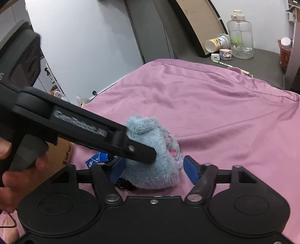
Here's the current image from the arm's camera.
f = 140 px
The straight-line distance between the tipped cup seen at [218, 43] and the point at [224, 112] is 47 cm.
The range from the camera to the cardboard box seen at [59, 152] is 24 cm.
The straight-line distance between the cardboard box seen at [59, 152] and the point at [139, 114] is 20 cm.
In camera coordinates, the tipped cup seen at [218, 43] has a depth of 51 cm.
